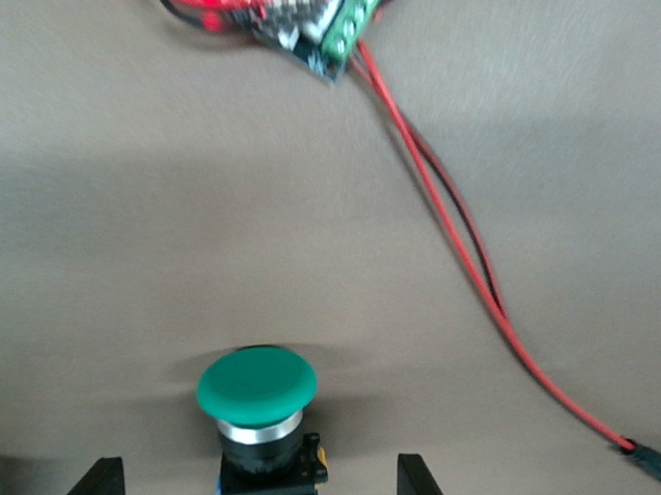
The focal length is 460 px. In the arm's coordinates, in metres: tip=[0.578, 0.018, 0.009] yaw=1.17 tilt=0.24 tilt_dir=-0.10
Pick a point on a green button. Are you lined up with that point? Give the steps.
Green button: pixel (258, 412)
Going straight down, the gripper lands at: (263, 466)
Offset right in the picture ≈ 0.000 m
Offset up in the picture ≈ 0.031 m
Picture right, in the arm's axes = (cos(yaw), sin(yaw)) = (cos(1.17), sin(1.17)) = (0.390, 0.921)
Picture up, in the arm's axes = (-sin(yaw), cos(yaw)) = (-0.921, 0.390)
Move = offset right · picture right + offset up · picture up = 0.000 · (0.390, 0.921) + 0.031 · (-0.921, 0.390) = (-0.029, 0.012) m
New position = tip + move = (0.578, 0.018) + (-0.029, 0.012) = (0.549, 0.030) m
Length of the move = √((-0.029)² + 0.012²) = 0.031 m
Lined up (within 0.02 m)? 0.031 ≥ 0.02, so no
